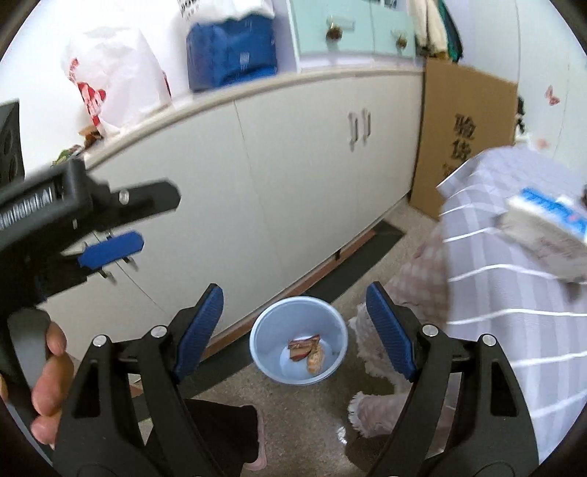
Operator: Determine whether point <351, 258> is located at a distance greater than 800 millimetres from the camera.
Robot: Yes.
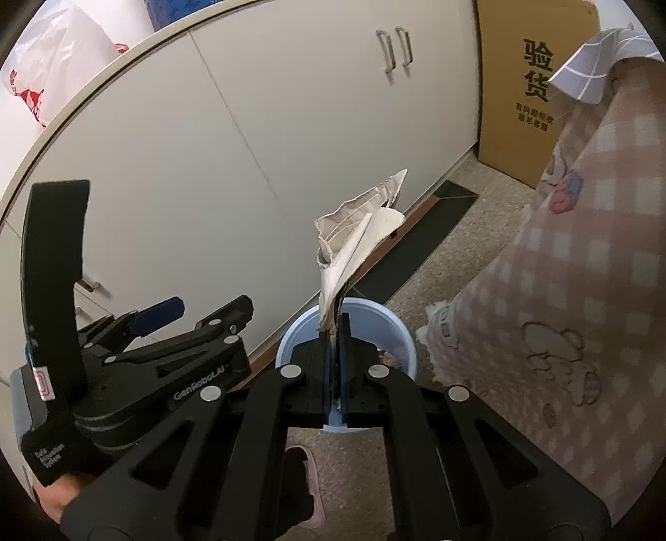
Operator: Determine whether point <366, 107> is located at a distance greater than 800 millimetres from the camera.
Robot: No.
